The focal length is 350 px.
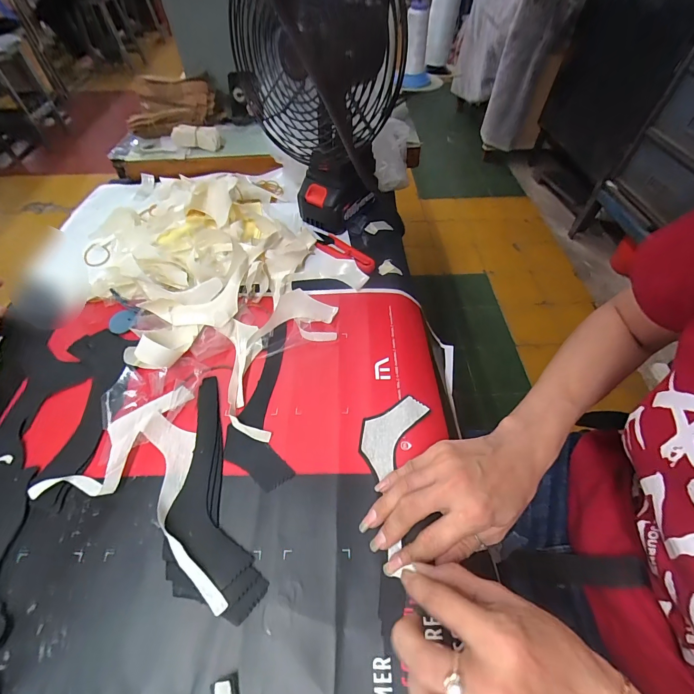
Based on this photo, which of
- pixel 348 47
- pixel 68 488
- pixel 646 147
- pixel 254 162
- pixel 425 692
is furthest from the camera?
pixel 646 147

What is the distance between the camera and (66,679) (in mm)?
236

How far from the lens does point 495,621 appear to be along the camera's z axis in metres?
0.19

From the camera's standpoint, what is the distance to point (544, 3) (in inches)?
56.35

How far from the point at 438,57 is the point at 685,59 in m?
0.90

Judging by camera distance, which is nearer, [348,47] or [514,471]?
[514,471]

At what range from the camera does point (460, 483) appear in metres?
0.26

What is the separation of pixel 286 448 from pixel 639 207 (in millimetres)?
1633

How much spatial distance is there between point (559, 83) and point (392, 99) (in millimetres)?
1892

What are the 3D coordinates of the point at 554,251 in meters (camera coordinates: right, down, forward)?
(0.956, -0.442, 1.610)

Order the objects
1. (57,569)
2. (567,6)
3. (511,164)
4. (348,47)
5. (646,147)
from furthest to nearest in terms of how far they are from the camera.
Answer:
(511,164), (567,6), (646,147), (348,47), (57,569)

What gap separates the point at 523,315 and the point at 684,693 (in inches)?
54.58

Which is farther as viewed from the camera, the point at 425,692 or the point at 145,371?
the point at 145,371

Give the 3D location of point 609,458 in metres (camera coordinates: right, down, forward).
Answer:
(0.276, 0.118, 0.367)

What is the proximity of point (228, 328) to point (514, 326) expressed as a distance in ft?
4.60

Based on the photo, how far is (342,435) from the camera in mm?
333

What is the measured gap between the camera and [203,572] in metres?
0.26

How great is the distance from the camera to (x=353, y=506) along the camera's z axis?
0.30 m

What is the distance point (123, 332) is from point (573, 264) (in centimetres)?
171.3

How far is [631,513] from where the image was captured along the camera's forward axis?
32.0 cm

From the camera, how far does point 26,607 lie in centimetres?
25.8

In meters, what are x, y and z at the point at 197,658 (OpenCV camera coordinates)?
(-0.104, 0.216, 0.241)
